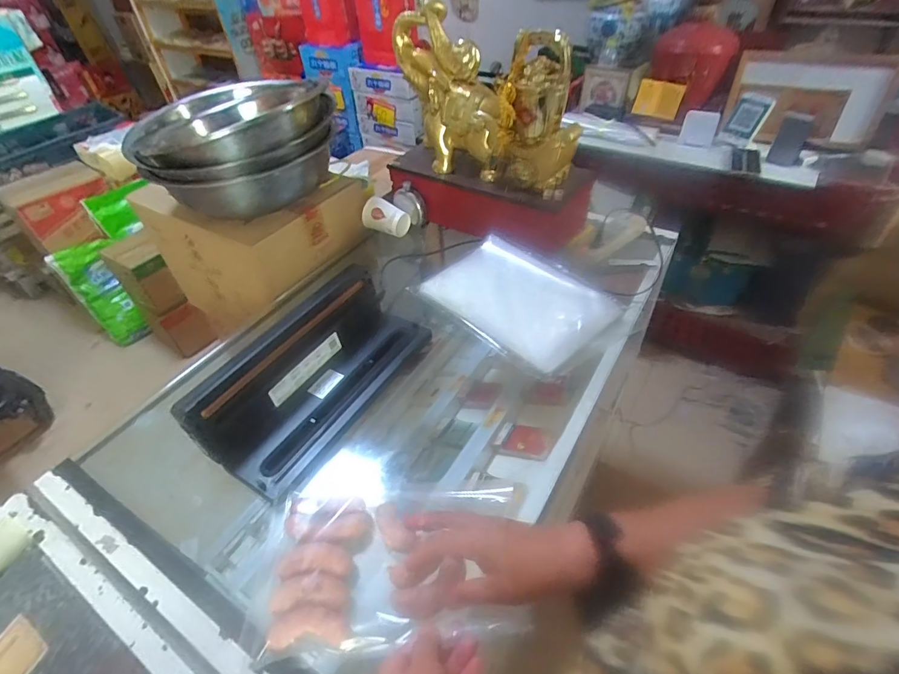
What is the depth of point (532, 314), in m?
0.774
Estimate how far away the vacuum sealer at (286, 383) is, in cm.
66.1
